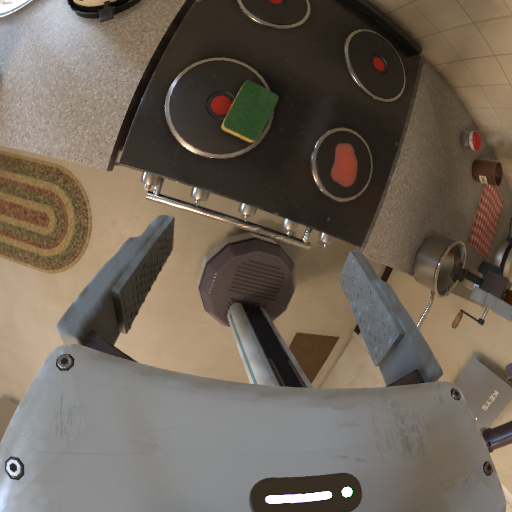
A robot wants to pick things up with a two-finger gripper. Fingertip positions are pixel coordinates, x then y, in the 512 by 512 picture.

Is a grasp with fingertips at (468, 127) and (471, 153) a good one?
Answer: Yes

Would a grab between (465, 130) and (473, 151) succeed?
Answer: Yes

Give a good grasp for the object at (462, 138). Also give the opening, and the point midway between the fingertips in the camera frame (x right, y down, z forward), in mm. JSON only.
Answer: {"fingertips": [[469, 127], [471, 152]], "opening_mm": 83, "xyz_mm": [686, -370, 536]}

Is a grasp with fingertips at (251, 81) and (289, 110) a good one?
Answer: No

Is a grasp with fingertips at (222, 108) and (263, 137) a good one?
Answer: Yes

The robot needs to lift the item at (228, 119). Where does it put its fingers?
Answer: [[226, 102], [269, 123]]

